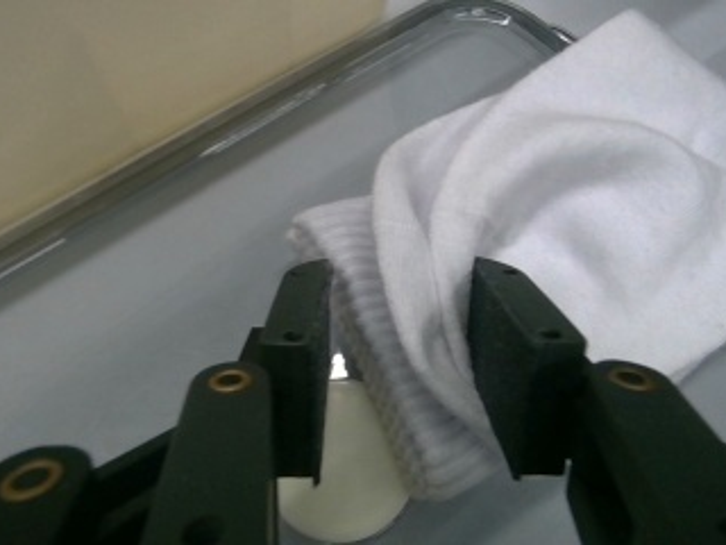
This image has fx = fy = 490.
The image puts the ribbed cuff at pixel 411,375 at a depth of 9.3 cm.
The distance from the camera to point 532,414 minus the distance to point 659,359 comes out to -2.7 cm.
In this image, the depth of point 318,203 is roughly 14.7 cm.
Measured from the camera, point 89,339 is 12.5 cm away.
